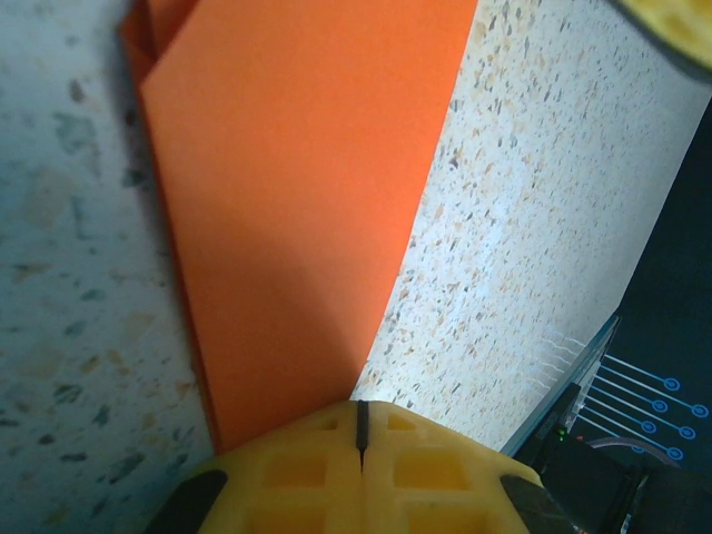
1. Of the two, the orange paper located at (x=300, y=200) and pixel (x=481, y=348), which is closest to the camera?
the orange paper located at (x=300, y=200)
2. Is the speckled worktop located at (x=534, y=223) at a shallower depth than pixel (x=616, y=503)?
yes
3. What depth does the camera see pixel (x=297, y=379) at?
2.9 inches
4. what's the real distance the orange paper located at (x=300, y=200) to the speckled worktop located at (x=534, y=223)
4.5 inches
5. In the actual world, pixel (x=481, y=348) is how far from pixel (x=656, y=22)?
4.2 inches
